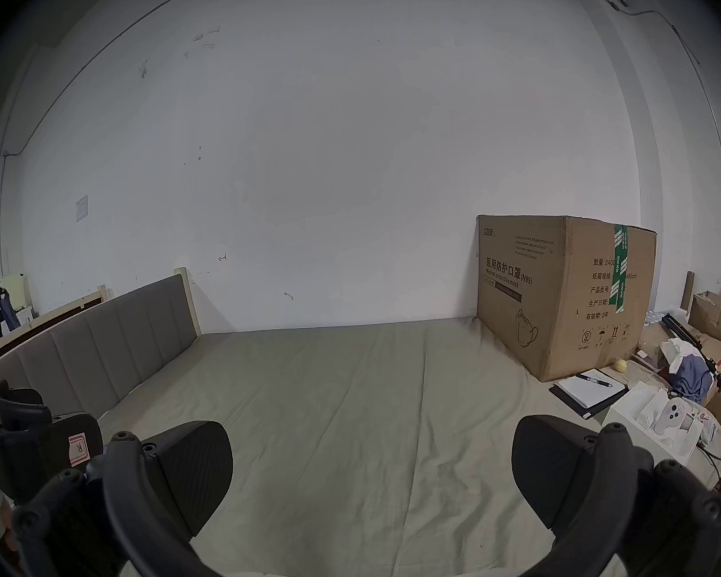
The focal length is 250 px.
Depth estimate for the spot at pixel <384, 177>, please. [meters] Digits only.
1.062
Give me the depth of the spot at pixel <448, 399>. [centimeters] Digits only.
61.1
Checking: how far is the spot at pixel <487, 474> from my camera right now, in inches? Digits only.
14.2
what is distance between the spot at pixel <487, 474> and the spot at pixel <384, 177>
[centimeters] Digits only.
111.7
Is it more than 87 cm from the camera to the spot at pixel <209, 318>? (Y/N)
Y
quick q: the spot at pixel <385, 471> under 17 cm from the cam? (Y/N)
N
